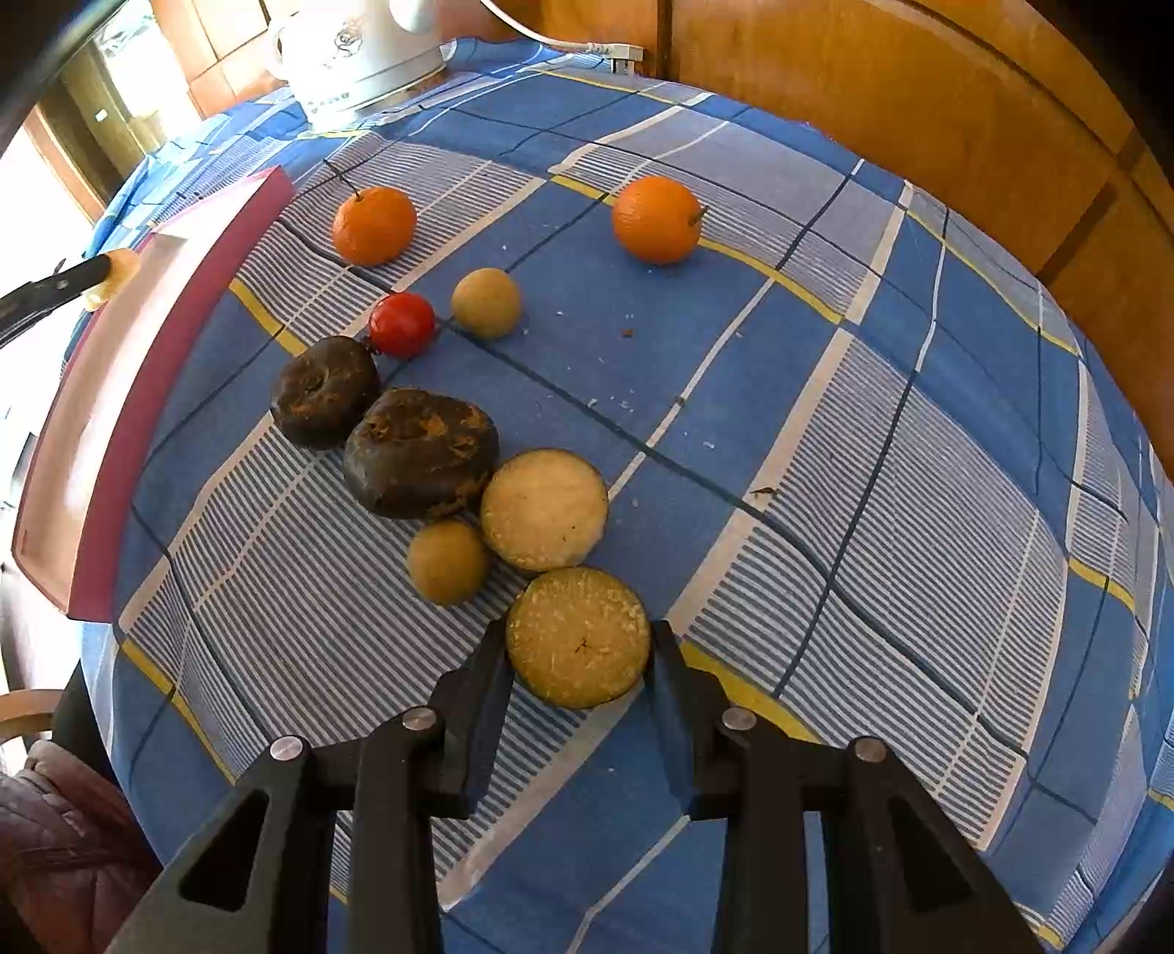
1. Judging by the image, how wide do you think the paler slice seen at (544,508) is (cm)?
3
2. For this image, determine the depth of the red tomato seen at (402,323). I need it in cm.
14
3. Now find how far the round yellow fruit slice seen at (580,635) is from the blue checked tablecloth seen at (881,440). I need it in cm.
14
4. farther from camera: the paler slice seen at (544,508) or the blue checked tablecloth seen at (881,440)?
blue checked tablecloth
